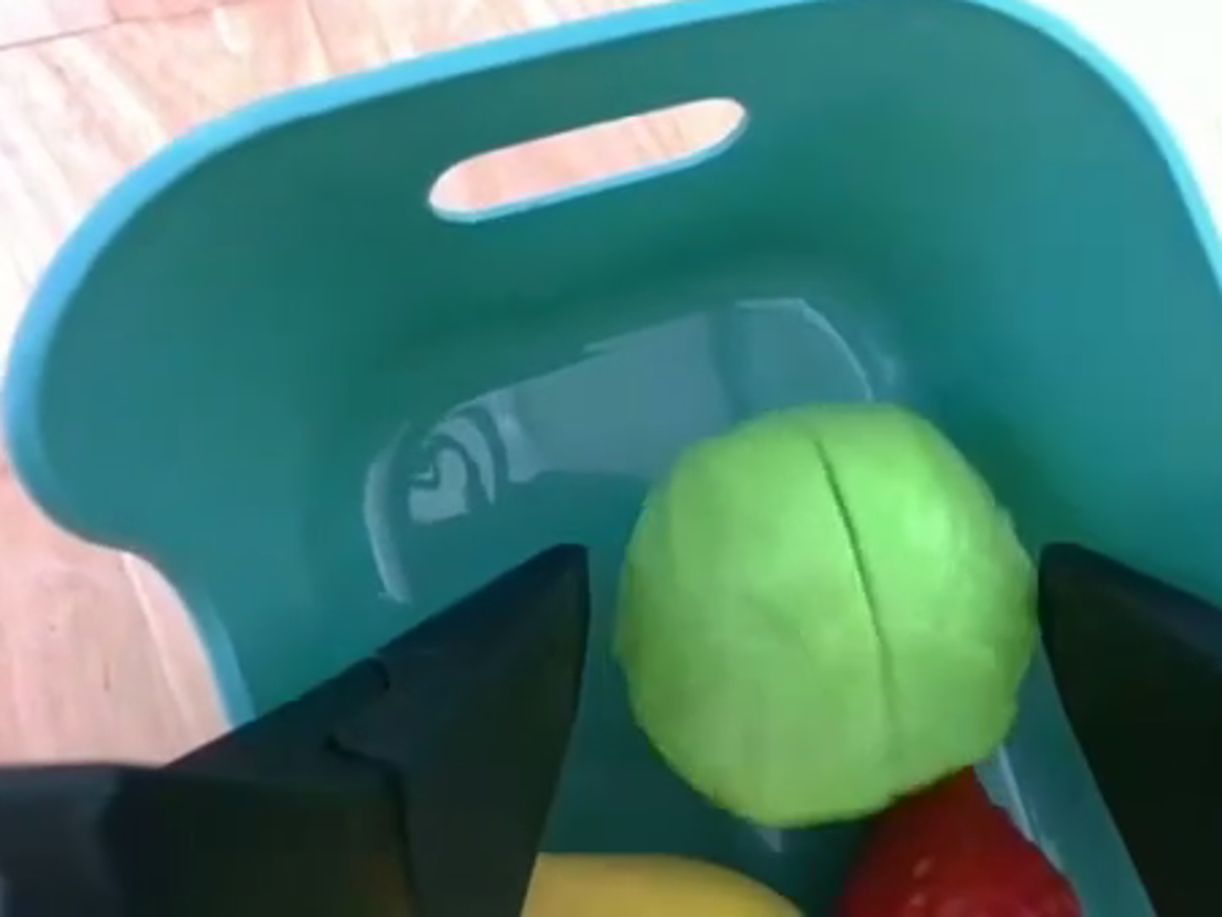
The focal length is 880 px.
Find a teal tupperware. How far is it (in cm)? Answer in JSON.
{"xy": [277, 350], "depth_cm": 9.3}
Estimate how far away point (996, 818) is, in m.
0.117
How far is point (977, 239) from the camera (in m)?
0.110
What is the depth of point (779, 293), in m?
0.135
